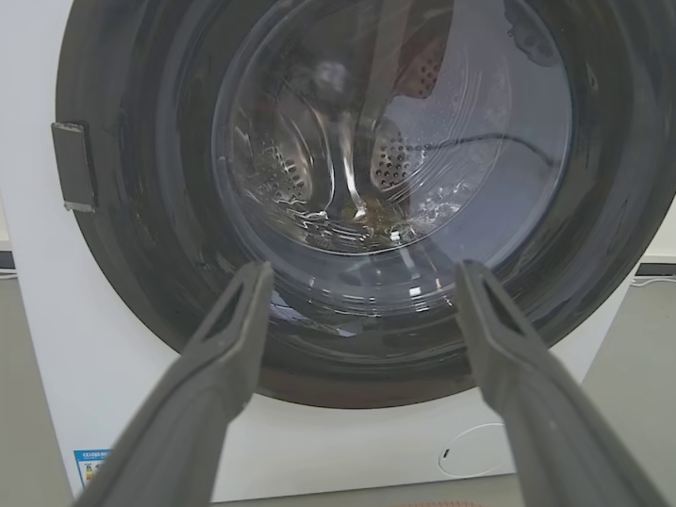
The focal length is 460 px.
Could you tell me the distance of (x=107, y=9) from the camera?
26.9 cm

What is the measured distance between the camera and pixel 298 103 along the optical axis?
367 millimetres

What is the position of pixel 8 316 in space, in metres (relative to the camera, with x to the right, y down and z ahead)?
(-0.607, 0.114, 0.879)

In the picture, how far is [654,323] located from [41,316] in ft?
3.660

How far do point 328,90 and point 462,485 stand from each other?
1.886 feet

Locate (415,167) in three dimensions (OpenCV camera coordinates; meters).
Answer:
(0.072, -0.081, 0.421)

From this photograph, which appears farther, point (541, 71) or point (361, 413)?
point (361, 413)

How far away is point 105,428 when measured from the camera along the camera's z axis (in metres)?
0.488

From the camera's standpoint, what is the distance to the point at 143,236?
35.4cm

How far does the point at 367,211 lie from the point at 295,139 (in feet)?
0.327

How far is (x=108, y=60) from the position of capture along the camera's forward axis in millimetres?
284

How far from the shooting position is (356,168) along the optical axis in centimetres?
41.4

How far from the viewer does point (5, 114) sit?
12.39 inches

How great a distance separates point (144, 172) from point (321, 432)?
0.361 m

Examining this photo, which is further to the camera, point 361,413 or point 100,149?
point 361,413

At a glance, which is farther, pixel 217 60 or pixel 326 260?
pixel 326 260

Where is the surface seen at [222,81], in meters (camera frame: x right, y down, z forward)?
(-0.084, -0.125, 0.326)

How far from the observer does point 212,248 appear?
1.266ft

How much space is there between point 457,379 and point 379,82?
1.007ft

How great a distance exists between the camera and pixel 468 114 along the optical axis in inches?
15.51

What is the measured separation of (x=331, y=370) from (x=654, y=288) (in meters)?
1.026
